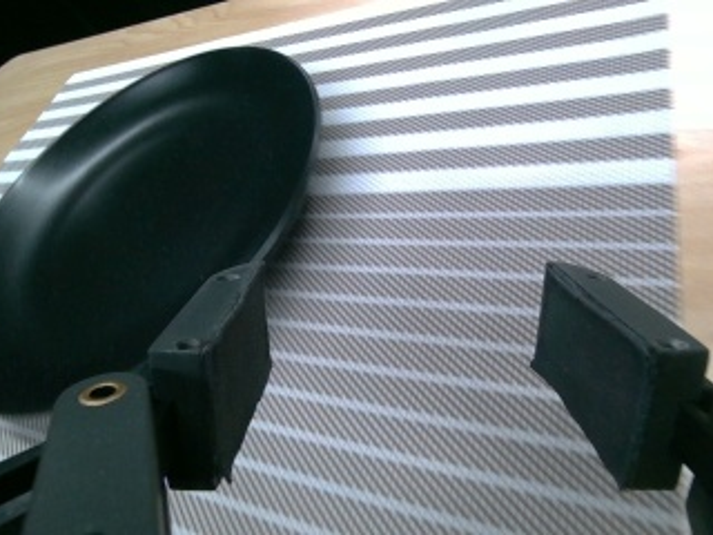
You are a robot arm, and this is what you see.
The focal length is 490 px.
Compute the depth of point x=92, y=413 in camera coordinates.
0.064 m
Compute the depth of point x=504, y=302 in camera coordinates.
0.156 m
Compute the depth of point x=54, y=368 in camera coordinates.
0.208 m
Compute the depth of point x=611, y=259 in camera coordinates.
0.149 m
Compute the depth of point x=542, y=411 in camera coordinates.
0.134 m
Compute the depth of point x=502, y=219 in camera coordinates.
0.173 m
